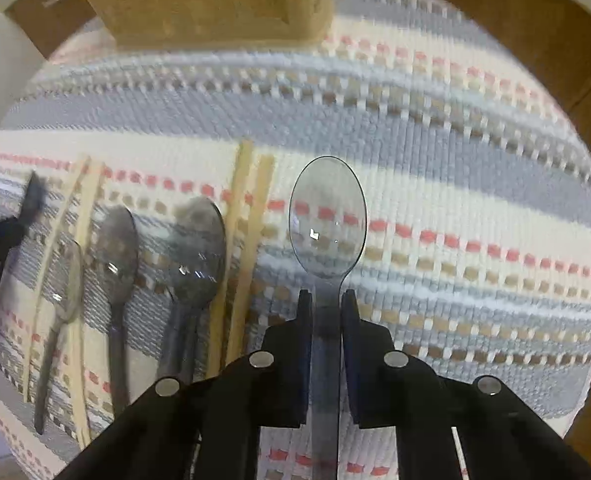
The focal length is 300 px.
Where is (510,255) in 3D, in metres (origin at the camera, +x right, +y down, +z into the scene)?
(0.116, 0.009, 0.135)

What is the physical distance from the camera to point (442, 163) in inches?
5.85

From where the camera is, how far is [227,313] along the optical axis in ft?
0.469

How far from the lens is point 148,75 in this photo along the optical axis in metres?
0.184

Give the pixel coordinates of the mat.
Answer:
(451, 184)

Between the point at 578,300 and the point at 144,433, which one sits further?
the point at 578,300

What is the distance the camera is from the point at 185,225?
0.154 m

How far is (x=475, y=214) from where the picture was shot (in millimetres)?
141

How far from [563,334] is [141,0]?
344 mm

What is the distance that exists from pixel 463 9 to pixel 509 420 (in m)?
0.358

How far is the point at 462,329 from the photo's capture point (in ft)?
0.428

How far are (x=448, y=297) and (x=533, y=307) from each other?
57 mm

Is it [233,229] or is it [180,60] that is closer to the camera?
[233,229]

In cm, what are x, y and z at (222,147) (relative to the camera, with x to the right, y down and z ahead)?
(-4.2, -5.1, 16.3)

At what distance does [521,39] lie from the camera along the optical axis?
21.7 cm

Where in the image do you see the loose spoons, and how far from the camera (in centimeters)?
(195, 243), 14.5 centimeters

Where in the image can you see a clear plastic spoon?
(329,215)

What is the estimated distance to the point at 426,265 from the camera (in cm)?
13.9

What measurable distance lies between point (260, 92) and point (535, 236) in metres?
0.186

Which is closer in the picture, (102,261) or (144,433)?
(144,433)
